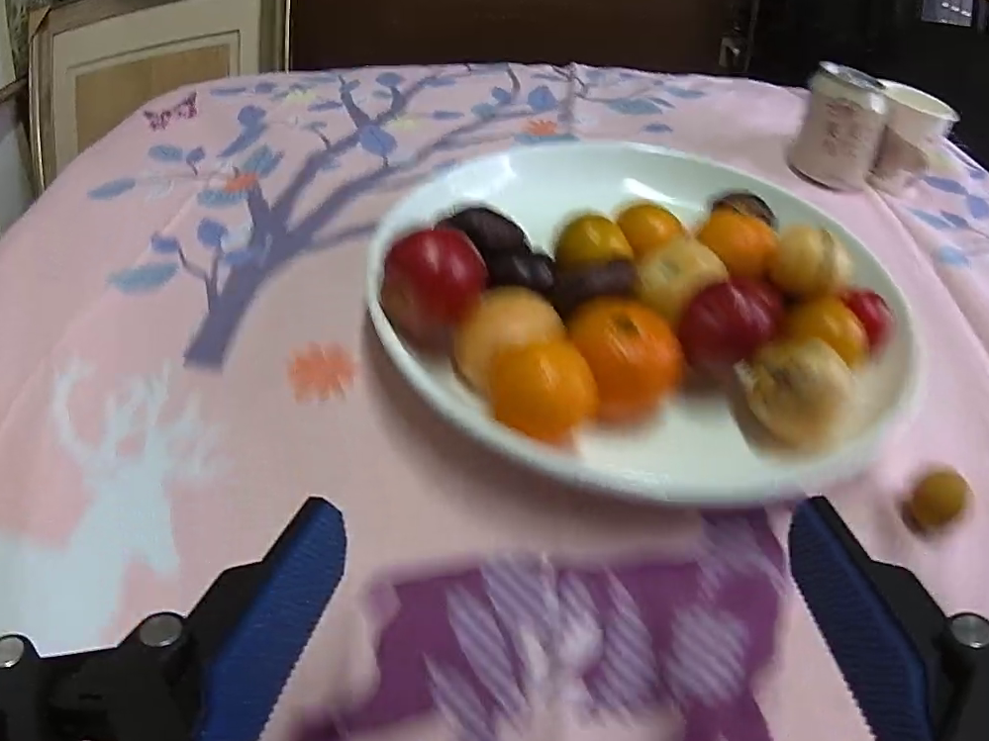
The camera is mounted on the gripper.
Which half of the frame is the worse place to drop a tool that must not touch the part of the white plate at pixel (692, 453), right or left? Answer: Right.
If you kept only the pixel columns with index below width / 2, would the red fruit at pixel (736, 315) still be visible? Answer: No.
